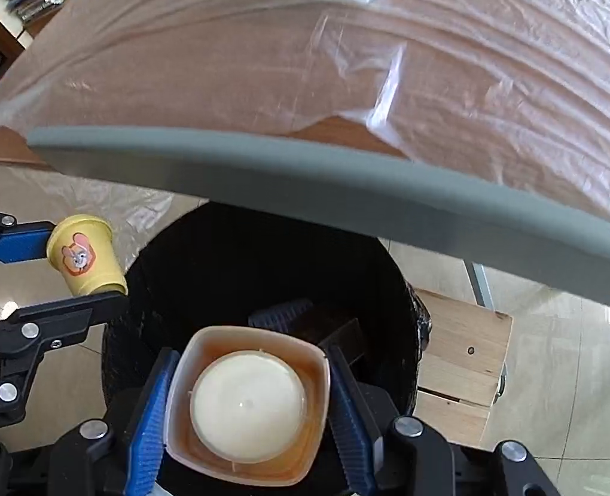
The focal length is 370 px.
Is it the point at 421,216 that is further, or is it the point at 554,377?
the point at 554,377

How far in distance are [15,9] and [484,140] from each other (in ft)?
6.962

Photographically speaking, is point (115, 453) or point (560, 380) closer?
point (115, 453)

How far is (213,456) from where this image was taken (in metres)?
0.089

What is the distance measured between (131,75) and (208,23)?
0.057m

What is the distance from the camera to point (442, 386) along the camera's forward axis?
1.359ft

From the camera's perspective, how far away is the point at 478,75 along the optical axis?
0.460 ft

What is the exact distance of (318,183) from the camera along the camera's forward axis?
0.120m

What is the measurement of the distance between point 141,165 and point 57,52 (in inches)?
8.29

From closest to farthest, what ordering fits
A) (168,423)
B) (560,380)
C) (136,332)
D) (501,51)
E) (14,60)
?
(168,423), (501,51), (136,332), (560,380), (14,60)

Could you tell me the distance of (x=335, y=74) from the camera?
151 mm

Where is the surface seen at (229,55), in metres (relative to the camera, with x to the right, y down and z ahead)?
(-0.036, -0.101, 0.171)

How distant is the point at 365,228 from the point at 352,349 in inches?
9.32

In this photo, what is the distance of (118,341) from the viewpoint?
254 mm

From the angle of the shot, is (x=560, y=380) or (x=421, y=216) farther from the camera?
(x=560, y=380)

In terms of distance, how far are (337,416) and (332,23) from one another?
0.591ft

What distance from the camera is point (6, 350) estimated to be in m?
0.095

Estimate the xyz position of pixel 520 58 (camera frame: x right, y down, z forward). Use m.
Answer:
(0.109, -0.093, 0.142)

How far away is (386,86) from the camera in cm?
14.4

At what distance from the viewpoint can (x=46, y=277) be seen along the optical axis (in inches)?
42.23

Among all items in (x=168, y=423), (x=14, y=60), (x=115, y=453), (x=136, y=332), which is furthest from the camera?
(x=14, y=60)

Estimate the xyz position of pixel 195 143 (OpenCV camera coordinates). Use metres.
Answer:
(-0.039, -0.038, 0.125)

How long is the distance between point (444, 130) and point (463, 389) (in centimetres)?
38.0
